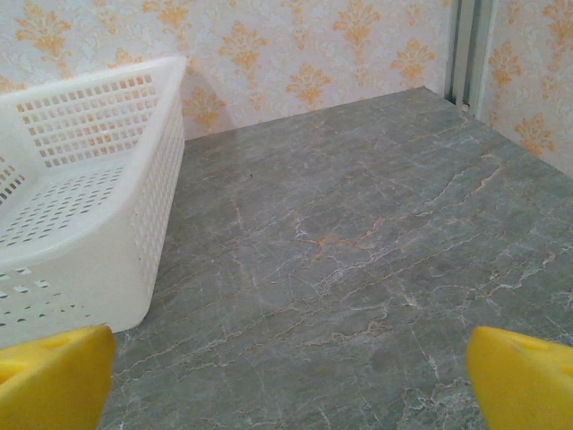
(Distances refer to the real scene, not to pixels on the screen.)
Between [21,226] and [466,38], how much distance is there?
1.803 feet

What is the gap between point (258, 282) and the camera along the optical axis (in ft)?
0.812

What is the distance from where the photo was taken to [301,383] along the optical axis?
185mm

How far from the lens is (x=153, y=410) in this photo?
18.7 cm

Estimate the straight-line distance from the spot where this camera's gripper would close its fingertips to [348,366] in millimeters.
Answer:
111

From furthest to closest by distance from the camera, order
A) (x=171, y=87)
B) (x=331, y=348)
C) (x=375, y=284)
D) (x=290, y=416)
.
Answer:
1. (x=171, y=87)
2. (x=375, y=284)
3. (x=331, y=348)
4. (x=290, y=416)

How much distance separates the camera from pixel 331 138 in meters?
0.405

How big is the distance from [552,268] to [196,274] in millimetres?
239

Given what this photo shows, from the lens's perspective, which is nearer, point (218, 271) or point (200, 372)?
point (200, 372)

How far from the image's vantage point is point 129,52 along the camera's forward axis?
1.348ft

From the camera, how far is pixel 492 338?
8.3 centimetres

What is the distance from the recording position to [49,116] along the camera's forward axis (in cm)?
41.6

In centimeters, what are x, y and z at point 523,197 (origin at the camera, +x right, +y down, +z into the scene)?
(18.2, -1.1, 27.1)

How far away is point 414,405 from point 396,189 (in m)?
0.182

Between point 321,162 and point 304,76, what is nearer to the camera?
point 321,162

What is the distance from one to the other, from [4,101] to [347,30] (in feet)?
1.363

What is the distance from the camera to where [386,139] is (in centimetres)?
38.1

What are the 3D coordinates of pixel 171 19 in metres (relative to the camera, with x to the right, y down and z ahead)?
(-0.136, -0.221, 0.398)

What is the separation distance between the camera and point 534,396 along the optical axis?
0.227 ft

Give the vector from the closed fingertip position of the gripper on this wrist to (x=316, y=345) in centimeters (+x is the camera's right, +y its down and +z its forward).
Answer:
(1.5, 4.2, 10.9)

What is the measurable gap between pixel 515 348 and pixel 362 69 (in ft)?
1.464

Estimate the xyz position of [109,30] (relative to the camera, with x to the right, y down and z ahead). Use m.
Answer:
(-0.206, -0.207, 0.395)

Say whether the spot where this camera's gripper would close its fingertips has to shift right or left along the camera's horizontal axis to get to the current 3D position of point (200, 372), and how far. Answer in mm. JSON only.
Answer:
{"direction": "left", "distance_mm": 52}

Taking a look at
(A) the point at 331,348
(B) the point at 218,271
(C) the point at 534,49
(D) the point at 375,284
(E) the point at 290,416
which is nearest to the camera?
(E) the point at 290,416

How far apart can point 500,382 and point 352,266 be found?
6.48 inches

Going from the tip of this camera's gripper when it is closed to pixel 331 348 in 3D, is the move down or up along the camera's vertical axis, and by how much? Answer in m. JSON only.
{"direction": "down", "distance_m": 0.042}

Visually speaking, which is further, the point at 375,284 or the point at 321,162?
the point at 321,162
